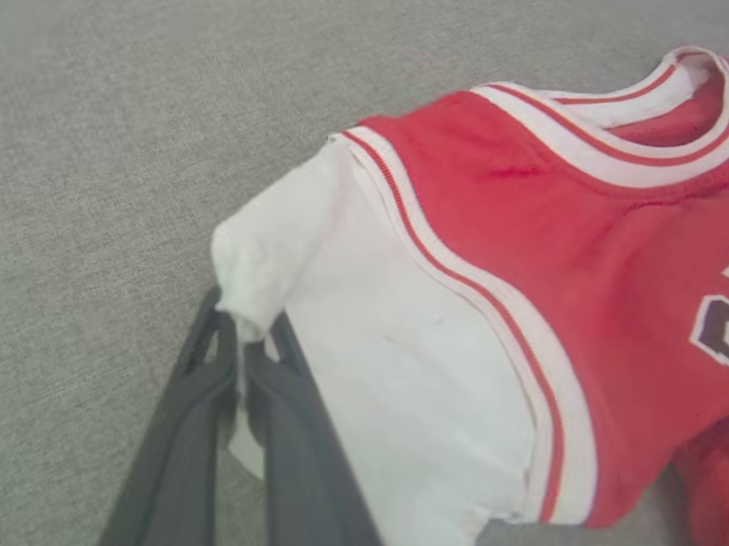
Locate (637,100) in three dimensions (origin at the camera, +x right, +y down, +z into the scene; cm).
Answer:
(13.3, -8.6, 27.0)

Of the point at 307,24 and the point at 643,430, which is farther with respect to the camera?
the point at 307,24

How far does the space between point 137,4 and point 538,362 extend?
0.25 m

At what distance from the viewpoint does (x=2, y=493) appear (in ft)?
0.42

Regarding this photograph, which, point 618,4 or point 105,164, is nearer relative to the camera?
point 105,164

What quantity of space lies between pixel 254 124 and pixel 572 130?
0.13 m

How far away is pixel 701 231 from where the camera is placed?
217 millimetres

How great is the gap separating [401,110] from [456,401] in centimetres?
14.2

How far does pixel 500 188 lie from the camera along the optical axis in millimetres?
210

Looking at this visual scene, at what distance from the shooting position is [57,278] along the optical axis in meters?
0.16

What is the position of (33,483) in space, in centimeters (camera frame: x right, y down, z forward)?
(-9.9, 6.5, 13.3)

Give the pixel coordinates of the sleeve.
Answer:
(385,370)

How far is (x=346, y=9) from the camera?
265 millimetres

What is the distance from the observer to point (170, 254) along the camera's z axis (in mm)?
176

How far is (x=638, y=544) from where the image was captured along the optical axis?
0.627 ft

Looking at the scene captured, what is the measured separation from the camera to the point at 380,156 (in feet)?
0.62

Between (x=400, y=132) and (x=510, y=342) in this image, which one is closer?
(x=510, y=342)

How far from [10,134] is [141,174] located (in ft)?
0.20
